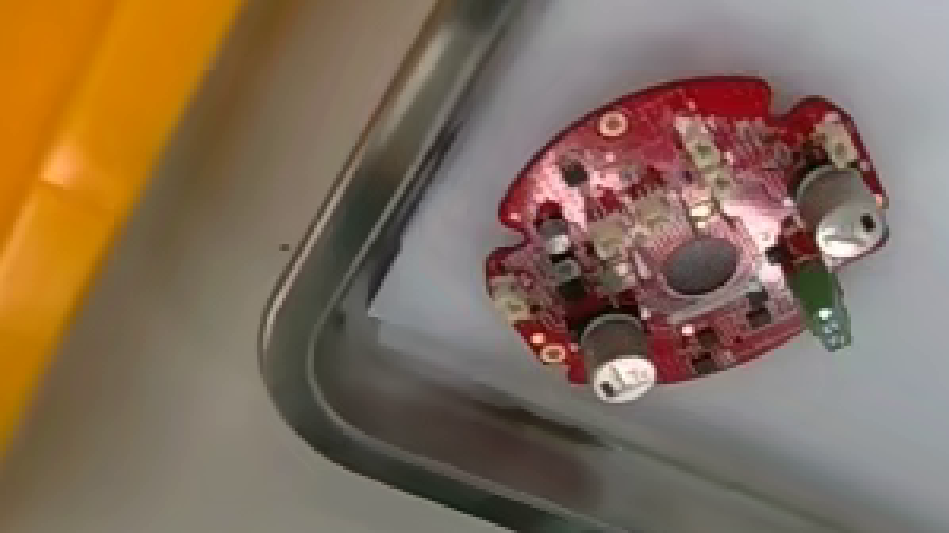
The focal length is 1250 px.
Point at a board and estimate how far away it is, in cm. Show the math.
Pixel: (677, 236)
Edge pixels: (487, 283), (881, 183)
Span in pixels = √((881 - 487)² + (283 - 183)²) = 406 px
Real span ≈ 9.3 cm
Depth = focal length · real span / span in pixels = 1250 · 9.3 / 406 = 28.6 cm
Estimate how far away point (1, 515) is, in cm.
32.9
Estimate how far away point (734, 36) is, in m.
0.274
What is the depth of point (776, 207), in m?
0.285
